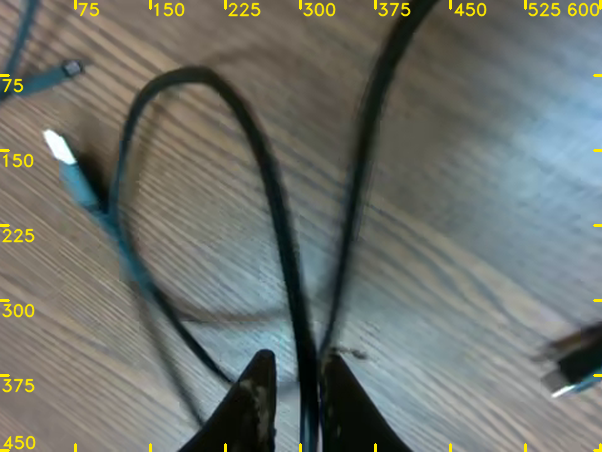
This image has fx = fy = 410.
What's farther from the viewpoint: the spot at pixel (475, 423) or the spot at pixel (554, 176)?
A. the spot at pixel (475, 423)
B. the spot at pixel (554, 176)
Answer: A
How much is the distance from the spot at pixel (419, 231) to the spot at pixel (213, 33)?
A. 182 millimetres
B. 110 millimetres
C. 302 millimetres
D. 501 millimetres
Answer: B
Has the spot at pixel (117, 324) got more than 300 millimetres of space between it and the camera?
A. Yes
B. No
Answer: B
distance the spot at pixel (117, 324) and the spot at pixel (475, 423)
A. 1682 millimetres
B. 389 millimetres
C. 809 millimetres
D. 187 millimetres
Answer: D
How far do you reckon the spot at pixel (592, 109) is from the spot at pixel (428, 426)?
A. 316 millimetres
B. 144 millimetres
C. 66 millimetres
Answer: B
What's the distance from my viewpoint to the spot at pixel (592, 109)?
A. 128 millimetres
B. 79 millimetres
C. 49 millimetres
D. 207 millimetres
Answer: A
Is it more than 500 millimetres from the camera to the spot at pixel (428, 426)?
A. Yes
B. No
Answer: B
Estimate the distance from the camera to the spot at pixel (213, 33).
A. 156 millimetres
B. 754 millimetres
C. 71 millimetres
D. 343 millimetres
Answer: A
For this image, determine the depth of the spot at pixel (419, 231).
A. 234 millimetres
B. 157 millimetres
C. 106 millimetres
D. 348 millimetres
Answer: B
